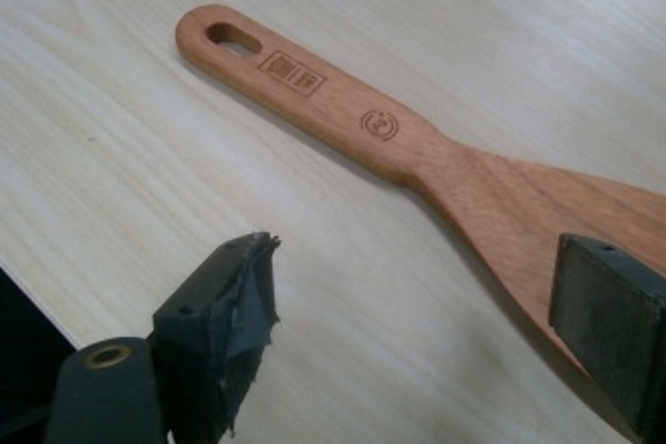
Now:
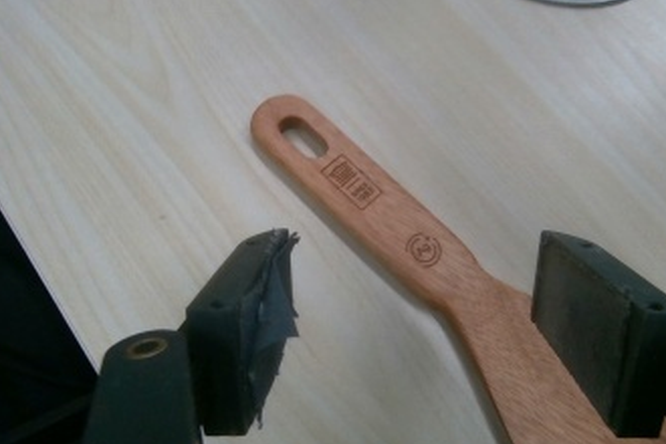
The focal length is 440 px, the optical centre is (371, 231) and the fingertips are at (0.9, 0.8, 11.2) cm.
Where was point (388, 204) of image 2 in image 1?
[334, 88]
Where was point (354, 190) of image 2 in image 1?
[296, 80]
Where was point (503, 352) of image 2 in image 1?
[483, 210]
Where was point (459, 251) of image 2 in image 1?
[416, 121]
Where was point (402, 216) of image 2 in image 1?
[351, 98]
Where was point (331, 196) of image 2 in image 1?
[273, 89]
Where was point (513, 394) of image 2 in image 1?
[502, 249]
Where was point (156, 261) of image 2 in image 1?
[90, 182]
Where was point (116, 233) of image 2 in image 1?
[39, 160]
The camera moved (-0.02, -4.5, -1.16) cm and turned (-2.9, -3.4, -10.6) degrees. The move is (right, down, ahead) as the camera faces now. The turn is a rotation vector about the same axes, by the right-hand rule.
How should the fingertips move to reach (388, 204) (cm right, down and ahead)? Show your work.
Match in image 1: (334, 88)
Lens distortion: small
Without the rotation = (334, 88) rotated by (2.9, 3.4, 10.6) degrees = (389, 61)
Shift in y = 61 − 204 = -143 px
Pixels from centre = 61 − 231 = -170 px
Depth = (focal length × move down − pixels from centre × move ahead) / shift = (440 × (-4.5) − (-170) × (-1.16)) / (-143) = (-1980 − 197.2) / (-143) = -2177.2 / (-143) = 15.2 cm
Right of the camera = (x − centre x) × depth / focal length = (388 − 371) × 15.2 / 440 = 0.6 cm
Down from the camera = (y − centre y) × depth / focal length = (204 − 231) × 15.2 / 440 = -0.9 cm
Offset = (right, down, depth) − fingertips = (0.6, -0.9, 15.2) − (0.9, 0.8, 11.2) = (-0.3, -1.7, 4.0) cm
If I closed now, would that point be between the fingertips? no
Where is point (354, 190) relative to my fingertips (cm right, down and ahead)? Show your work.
Match in image 1: (296, 80)
Lens distortion: small
Without the rotation = (296, 80) rotated by (2.9, 3.4, 10.6) degrees = (353, 47)
Shift in y = 47 − 190 = -143 px
Pixels from centre = 47 − 231 = -184 px
Depth = (focal length × move down − pixels from centre × move ahead) / shift = (440 × (-4.5) − (-184) × (-1.16)) / (-143) = (-1980 − 213.44) / (-143) = -2193.44 / (-143) = 15.3 cm
Right of the camera = (x − centre x) × depth / focal length = (354 − 371) × 15.3 / 440 = -0.6 cm
Down from the camera = (y − centre y) × depth / focal length = (190 − 231) × 15.3 / 440 = -1.4 cm
Offset = (right, down, depth) − fingertips = (-0.6, -1.4, 15.3) − (0.9, 0.8, 11.2) = (-1.5, -2.2, 4.1) cm
If I closed now, would that point be between the fingertips? no
